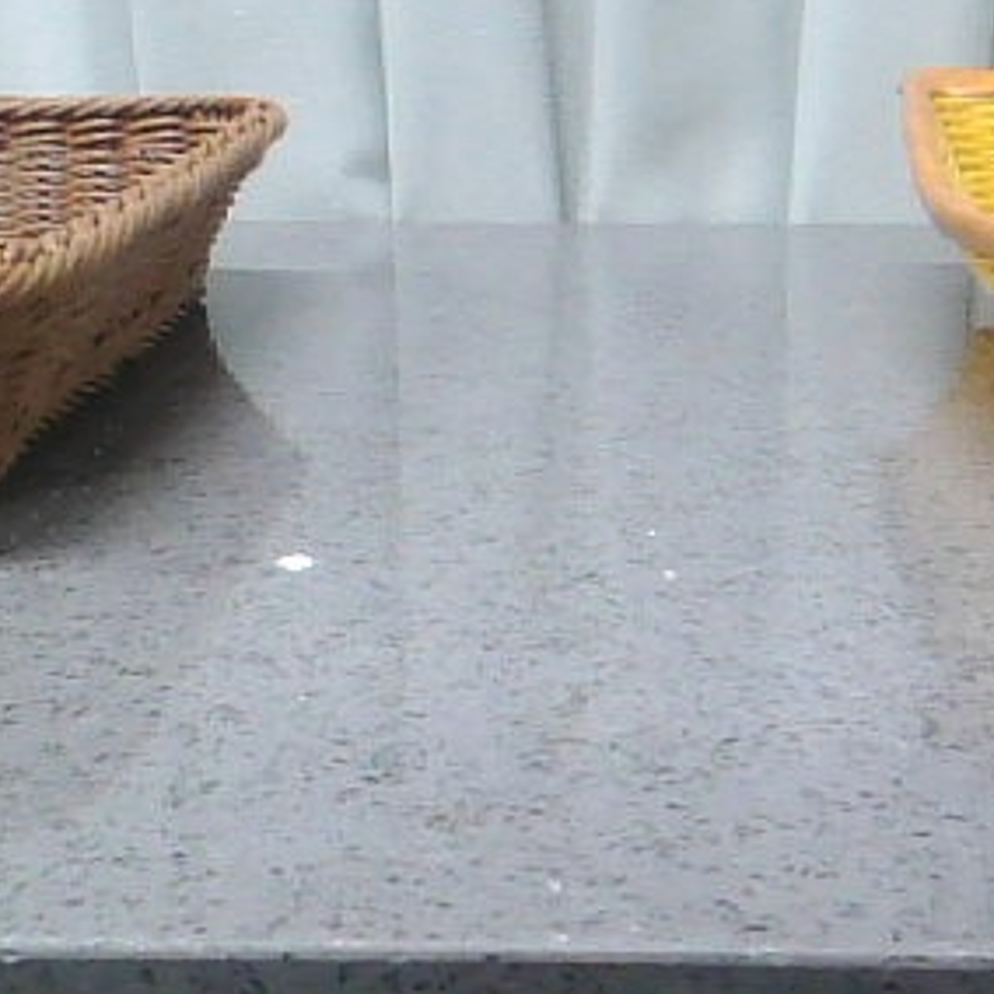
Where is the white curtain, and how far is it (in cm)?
(428, 47), 79.8 cm
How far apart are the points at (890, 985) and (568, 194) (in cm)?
66.0
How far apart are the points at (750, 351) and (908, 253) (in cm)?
9.1
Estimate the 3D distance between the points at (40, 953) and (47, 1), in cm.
70.5
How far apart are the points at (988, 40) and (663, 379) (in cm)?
21.7
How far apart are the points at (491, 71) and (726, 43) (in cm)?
11.2
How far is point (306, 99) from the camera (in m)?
0.81
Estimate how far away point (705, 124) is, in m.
0.82
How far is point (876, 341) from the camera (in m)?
0.85
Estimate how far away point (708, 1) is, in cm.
80.2
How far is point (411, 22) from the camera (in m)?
0.80
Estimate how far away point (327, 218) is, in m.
0.84
